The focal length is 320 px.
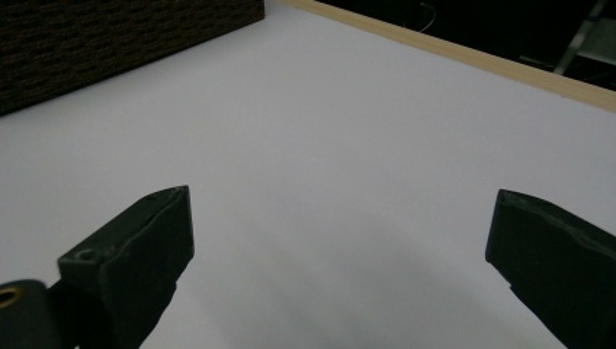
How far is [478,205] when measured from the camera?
0.792ft

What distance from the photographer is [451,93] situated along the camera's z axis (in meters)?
0.345

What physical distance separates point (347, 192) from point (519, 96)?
0.773ft

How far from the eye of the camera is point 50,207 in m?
0.247

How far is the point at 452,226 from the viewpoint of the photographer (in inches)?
9.02

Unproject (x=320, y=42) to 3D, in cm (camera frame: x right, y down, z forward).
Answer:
(1.8, -18.2, 43.6)

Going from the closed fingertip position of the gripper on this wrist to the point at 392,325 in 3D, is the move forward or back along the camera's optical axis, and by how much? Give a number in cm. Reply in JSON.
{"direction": "forward", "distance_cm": 7.2}

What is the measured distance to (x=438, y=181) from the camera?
259 mm

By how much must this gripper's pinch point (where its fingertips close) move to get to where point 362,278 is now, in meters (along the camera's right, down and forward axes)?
(0.027, 0.061, 0.091)

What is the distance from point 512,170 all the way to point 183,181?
277mm

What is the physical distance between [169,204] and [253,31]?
446 millimetres

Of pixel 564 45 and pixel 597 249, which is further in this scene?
pixel 564 45

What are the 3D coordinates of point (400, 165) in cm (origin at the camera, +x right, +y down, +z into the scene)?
(8.0, -0.8, 27.3)

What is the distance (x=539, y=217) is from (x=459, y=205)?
0.594ft

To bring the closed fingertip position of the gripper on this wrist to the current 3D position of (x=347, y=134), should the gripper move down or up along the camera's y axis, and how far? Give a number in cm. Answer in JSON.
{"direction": "up", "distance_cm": 4.4}

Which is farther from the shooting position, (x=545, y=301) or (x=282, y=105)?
(x=282, y=105)

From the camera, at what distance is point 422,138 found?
296 mm

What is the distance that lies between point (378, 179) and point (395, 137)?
0.191 ft

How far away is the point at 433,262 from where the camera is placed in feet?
0.691

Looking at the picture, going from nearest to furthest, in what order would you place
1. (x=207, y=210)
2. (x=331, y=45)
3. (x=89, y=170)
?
(x=207, y=210) → (x=89, y=170) → (x=331, y=45)

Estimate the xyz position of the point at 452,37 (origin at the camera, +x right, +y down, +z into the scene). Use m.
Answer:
(0.721, -0.682, 1.561)

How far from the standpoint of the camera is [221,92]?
0.356 meters

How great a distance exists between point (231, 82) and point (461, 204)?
0.276 m

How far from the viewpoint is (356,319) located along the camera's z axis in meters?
0.187

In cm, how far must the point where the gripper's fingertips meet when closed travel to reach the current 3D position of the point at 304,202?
13.6

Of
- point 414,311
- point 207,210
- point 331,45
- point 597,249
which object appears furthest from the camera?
point 331,45
